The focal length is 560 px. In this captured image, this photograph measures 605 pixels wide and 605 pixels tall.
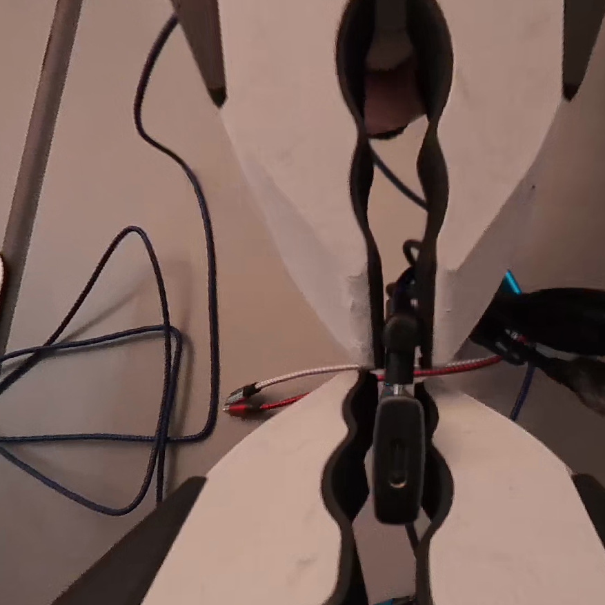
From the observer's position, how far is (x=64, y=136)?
0.467 meters

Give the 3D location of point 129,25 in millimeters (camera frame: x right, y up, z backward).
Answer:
(-115, 187, -478)

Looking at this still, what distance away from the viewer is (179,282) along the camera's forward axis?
38.3 cm

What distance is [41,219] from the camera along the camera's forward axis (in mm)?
449

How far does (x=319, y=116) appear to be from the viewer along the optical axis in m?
0.111

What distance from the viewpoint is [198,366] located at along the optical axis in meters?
0.356

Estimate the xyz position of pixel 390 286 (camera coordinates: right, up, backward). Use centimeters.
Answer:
(5.1, 0.6, -31.0)

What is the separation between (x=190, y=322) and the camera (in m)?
0.369

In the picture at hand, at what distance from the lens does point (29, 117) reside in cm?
48.9

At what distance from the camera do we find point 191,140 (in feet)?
1.374

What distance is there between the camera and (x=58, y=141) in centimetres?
46.8
